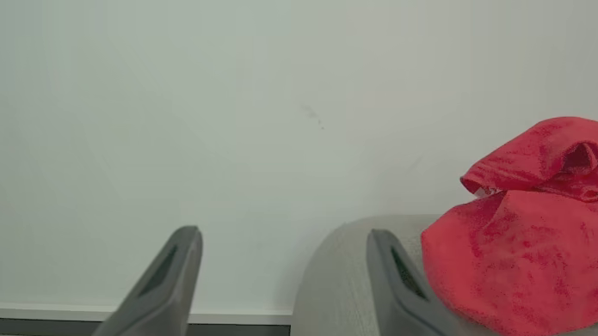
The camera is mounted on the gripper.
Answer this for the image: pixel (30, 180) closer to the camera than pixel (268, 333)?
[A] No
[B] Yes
B
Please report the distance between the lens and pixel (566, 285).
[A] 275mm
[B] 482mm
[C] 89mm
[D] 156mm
A
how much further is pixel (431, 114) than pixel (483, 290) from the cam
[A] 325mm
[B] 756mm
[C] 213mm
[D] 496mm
A
